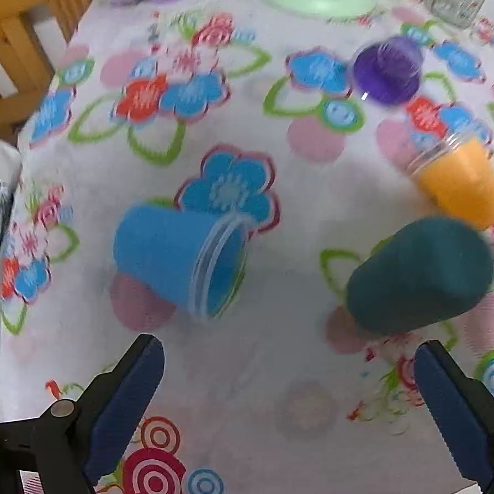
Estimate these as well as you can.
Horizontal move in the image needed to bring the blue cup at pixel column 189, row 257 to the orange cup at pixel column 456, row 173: right.
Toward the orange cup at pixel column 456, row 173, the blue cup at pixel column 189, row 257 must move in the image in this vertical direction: up.
